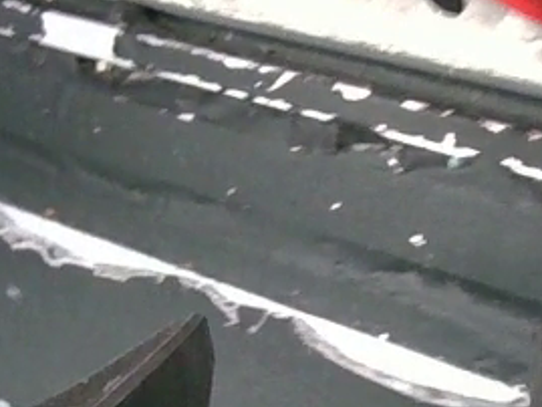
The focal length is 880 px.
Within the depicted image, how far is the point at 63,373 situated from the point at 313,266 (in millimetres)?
83

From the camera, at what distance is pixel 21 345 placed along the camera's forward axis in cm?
26.8

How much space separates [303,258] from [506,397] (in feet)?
0.212

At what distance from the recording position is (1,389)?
0.888ft

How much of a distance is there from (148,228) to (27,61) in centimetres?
7.2

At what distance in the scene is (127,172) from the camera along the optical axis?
0.262 metres

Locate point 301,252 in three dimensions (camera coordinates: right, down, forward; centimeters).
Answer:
(0.9, 1.3, 23.2)

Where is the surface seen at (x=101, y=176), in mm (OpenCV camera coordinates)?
(-48, -8, 267)

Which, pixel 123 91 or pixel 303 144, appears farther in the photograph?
pixel 123 91

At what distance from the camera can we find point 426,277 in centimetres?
21.5

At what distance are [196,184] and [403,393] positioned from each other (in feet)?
0.274

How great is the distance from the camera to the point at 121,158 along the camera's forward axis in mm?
263

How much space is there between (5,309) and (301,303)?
0.097 meters

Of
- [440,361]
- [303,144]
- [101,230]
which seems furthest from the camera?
[101,230]

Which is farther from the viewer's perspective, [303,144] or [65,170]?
[65,170]

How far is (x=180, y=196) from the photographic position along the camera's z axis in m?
0.253

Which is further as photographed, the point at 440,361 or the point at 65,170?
the point at 65,170

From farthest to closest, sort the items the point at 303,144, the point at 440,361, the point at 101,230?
the point at 101,230 → the point at 303,144 → the point at 440,361

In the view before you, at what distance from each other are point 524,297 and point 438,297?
2.2cm

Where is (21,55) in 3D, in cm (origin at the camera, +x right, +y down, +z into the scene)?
(-7.6, -4.6, 28.8)

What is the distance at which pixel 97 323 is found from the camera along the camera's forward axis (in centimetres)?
25.6

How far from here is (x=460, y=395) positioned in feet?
0.671

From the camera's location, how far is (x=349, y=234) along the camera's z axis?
22.6 centimetres
